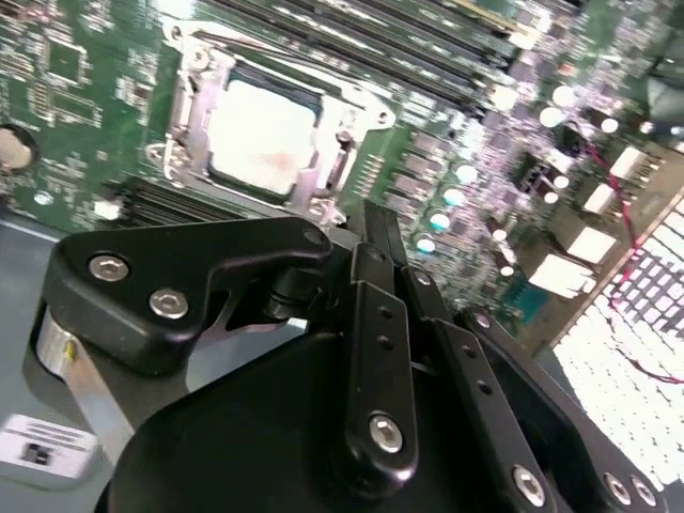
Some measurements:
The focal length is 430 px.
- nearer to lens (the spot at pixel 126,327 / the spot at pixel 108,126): The spot at pixel 126,327
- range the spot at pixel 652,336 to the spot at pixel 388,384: 136 millimetres
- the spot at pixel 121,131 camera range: 199 millimetres
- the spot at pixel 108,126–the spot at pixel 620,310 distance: 241 millimetres
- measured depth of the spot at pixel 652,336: 155 millimetres
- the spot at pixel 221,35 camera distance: 173 millimetres
